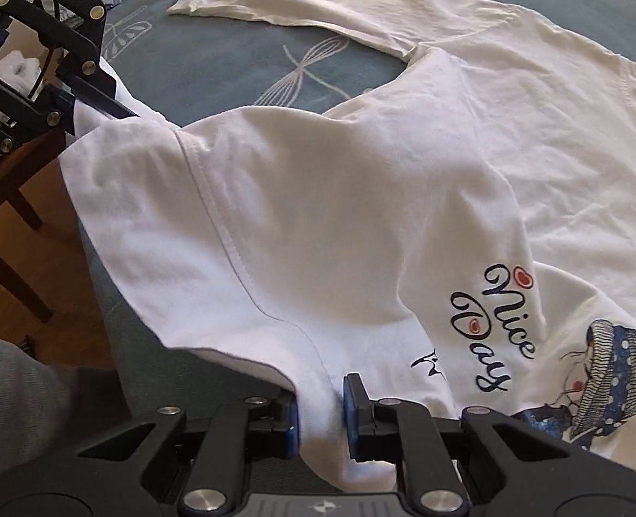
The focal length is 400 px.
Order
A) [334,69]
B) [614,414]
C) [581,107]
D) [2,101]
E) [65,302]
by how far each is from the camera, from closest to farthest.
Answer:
[2,101]
[614,414]
[581,107]
[334,69]
[65,302]

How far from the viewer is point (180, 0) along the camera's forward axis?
50.2 cm

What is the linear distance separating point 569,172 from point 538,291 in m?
0.12

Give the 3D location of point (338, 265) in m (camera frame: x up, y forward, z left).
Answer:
(-0.003, 0.172, -0.009)

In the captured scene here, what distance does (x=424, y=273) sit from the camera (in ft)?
0.67

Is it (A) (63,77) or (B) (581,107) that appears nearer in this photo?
(A) (63,77)

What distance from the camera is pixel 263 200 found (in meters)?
0.16

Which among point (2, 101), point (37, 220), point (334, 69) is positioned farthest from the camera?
point (37, 220)

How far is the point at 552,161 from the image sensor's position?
0.26m

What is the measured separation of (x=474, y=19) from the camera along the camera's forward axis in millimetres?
349

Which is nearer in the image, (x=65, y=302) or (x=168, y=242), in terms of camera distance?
(x=168, y=242)

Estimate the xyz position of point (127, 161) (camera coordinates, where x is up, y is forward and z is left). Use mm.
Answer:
(39, 141, 73)

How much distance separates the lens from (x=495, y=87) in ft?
0.99

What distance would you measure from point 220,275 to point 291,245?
0.106 ft

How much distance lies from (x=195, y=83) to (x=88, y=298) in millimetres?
813

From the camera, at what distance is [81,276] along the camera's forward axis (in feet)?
3.29

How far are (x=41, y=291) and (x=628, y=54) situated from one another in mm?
1424

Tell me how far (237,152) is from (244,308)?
0.06m

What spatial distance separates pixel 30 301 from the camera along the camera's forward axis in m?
0.89

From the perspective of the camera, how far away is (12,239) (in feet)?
3.80

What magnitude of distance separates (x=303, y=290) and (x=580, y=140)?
261 millimetres

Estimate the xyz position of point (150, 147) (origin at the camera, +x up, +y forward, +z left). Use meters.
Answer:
(0.044, 0.143, 0.064)

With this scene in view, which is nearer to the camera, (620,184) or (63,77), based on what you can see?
(63,77)
